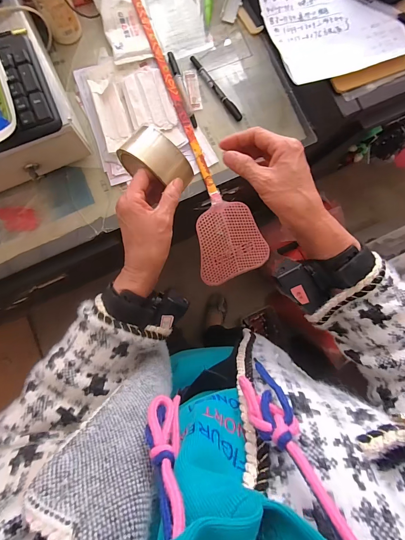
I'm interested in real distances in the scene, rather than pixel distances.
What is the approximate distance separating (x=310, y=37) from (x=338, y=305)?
39.3cm

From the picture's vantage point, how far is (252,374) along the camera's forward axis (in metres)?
0.304

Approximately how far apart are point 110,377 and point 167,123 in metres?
0.383

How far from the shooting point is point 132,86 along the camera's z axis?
44.0cm

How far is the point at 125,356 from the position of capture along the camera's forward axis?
0.331 m

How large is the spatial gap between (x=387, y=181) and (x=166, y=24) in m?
1.214

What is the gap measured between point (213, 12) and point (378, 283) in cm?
53.4

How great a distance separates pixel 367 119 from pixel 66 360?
1.818 ft

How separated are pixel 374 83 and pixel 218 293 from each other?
93.1 centimetres

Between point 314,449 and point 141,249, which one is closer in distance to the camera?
point 314,449

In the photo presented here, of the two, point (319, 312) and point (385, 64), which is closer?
point (319, 312)

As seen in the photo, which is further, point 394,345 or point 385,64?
point 385,64

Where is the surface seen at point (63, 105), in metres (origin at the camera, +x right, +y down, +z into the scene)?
(-0.179, -0.213, 0.342)

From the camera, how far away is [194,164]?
0.468 metres

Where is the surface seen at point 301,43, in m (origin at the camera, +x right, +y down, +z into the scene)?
(0.145, -0.337, 0.394)

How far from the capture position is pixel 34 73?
0.320 meters

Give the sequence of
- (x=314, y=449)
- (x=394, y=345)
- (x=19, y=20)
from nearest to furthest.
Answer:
1. (x=314, y=449)
2. (x=394, y=345)
3. (x=19, y=20)

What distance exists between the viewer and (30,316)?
47.63 inches

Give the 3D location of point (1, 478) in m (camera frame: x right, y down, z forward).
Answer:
(-0.159, 0.160, 0.244)

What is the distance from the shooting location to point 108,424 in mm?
247

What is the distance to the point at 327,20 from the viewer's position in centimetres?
39.8

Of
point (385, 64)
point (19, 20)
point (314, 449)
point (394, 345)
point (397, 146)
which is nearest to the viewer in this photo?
point (314, 449)

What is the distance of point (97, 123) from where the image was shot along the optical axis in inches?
17.24
